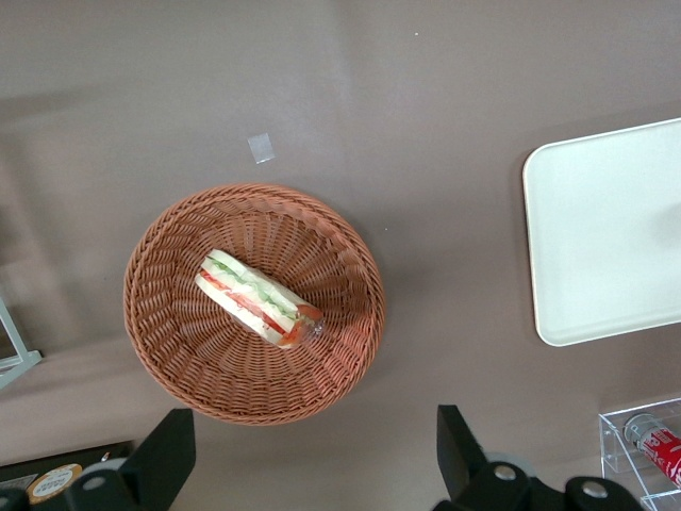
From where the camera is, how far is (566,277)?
1.750ft

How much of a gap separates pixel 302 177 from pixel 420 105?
0.162 metres

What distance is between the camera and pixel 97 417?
22.08 inches

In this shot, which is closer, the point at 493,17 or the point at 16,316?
the point at 493,17

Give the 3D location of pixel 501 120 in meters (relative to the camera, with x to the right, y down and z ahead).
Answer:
(0.188, -0.168, 0.489)

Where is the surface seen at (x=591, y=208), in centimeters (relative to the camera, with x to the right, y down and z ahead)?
(31.0, -6.7, 51.3)

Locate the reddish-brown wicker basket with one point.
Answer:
[182, 361]

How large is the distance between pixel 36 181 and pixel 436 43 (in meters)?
0.494

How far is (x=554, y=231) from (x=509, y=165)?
10.4 cm

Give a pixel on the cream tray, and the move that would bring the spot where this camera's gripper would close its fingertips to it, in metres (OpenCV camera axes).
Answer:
(608,234), offset (0.349, -0.087, 0.359)

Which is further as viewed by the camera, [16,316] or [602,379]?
[602,379]

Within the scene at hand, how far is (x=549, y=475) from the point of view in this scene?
2.010 feet

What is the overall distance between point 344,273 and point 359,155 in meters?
0.142

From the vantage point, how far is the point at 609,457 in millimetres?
605

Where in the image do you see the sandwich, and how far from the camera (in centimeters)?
(259, 300), 42.3 centimeters

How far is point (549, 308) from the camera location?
543 mm

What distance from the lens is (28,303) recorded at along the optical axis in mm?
520

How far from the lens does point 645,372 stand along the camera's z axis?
577 mm

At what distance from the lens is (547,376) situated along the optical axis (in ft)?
1.875

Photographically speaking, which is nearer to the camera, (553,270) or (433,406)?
(553,270)
